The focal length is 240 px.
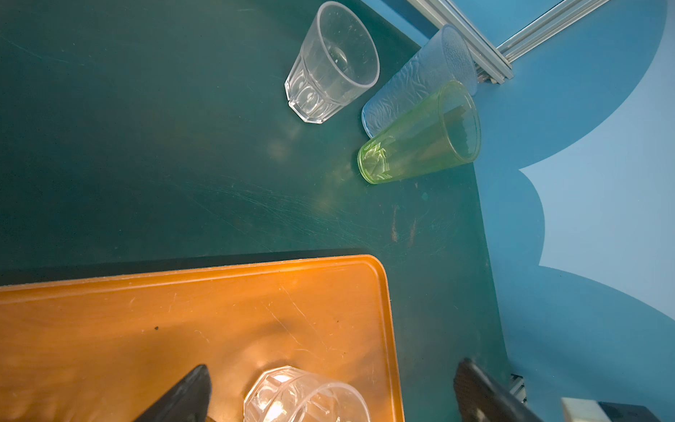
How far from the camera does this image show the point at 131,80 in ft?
0.70

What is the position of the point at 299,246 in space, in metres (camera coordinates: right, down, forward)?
(-0.045, 0.040, 0.276)

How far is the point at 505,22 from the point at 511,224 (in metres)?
0.41

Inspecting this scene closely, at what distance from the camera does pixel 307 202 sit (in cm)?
29.6

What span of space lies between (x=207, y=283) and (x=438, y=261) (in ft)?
1.25

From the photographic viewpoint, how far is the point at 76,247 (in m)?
0.17

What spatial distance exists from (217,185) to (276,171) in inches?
2.62

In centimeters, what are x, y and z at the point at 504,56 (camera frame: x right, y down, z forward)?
(39.6, -34.0, 62.0)

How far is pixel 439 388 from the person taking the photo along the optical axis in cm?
37.3

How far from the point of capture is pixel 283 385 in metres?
0.21

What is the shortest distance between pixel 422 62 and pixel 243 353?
1.168ft

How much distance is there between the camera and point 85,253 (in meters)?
0.17

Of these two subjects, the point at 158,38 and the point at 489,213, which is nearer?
the point at 158,38

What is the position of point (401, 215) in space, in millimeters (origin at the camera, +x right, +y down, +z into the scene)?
(104, 10, 402)

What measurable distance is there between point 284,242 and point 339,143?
160 millimetres

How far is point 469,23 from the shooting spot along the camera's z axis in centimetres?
51.3

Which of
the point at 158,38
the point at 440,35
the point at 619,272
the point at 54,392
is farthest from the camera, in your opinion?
the point at 619,272

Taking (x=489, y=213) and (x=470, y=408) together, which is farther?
(x=489, y=213)

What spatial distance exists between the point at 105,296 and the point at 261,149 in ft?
0.59

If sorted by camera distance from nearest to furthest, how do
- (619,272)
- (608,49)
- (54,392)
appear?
(54,392)
(619,272)
(608,49)

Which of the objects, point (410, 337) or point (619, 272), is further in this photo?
point (619, 272)

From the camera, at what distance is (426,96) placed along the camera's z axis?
0.28 meters

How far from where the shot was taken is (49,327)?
14.7cm
